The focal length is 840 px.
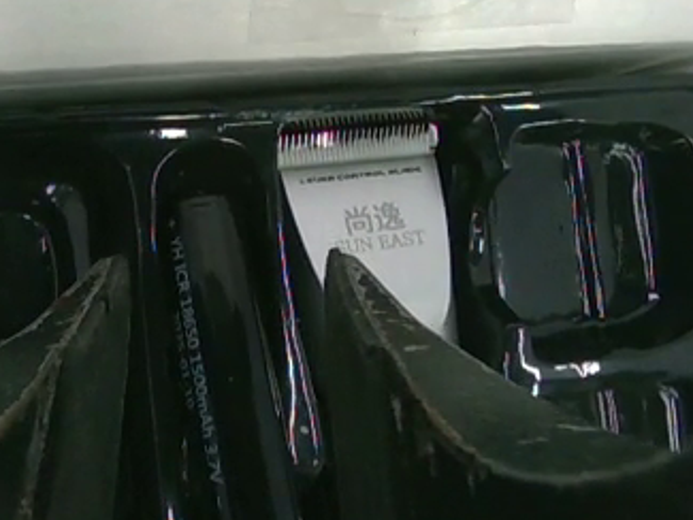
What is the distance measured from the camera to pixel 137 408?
16.3cm

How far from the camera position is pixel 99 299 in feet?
0.39

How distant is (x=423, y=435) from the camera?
0.08 metres

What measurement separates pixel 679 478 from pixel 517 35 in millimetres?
149

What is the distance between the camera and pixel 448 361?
0.329 feet

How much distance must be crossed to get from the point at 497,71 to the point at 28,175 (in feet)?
0.35

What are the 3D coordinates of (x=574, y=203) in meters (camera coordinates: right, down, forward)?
(0.055, -0.014, 0.212)

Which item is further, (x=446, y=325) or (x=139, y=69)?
(x=446, y=325)

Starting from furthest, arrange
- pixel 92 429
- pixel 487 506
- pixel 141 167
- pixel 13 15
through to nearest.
pixel 141 167 > pixel 13 15 > pixel 92 429 > pixel 487 506

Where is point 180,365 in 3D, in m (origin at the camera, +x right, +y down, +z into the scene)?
(-0.033, 0.021, 0.164)

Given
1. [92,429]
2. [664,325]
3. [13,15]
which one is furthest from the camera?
[664,325]

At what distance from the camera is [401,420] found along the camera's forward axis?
0.277ft

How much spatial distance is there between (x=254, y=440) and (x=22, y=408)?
91 mm

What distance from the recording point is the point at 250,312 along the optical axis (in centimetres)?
16.9

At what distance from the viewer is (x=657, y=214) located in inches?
8.43

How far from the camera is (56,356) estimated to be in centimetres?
9.6

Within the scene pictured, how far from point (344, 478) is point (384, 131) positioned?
0.09m

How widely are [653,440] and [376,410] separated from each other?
14.3 cm

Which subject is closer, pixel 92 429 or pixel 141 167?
pixel 92 429

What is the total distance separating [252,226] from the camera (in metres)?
0.17

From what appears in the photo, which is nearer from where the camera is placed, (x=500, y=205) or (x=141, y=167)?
(x=141, y=167)

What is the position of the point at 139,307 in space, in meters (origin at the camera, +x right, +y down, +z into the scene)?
(-0.041, 0.009, 0.161)

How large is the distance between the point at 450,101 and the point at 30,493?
0.14 m
